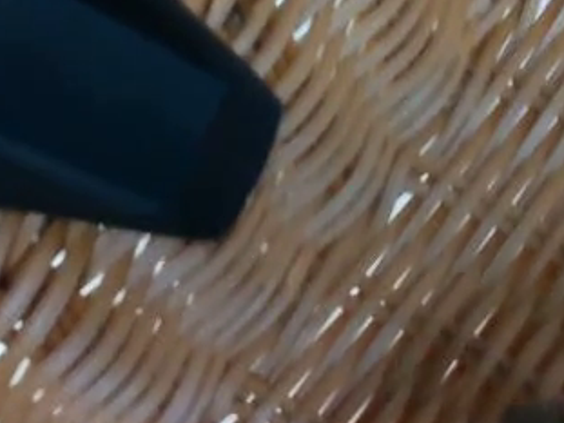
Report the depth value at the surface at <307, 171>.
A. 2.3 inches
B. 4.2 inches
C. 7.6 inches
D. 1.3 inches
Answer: C.
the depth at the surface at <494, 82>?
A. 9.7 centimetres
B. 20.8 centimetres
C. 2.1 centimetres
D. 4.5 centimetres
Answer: B.
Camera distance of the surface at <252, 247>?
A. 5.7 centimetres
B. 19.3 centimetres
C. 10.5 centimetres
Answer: B.
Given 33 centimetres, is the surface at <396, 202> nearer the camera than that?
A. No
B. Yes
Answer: B.
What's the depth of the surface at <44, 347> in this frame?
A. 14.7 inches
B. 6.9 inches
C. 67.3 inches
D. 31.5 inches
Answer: B.
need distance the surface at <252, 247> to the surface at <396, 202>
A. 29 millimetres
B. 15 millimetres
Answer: A.
